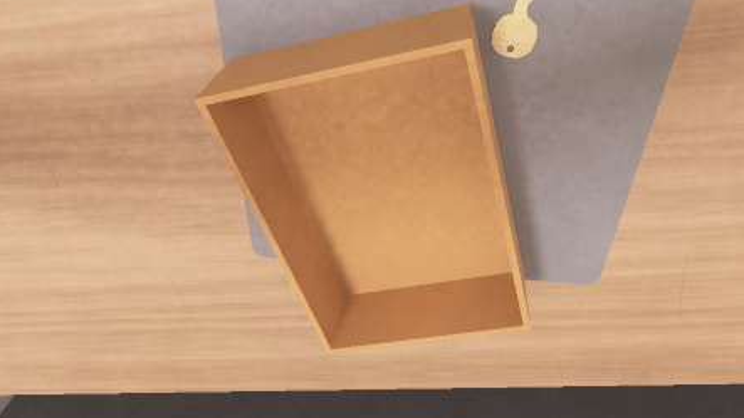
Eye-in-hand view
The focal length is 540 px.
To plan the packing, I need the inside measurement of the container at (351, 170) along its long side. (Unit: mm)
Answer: 188
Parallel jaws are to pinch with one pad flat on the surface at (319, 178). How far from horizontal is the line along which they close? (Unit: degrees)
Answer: 90
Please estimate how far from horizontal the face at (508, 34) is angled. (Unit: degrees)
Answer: 0
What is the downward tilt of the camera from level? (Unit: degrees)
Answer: 52
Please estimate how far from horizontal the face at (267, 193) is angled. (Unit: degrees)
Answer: 90
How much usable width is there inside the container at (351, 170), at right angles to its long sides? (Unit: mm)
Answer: 132
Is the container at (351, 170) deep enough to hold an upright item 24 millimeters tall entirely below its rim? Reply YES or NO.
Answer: YES
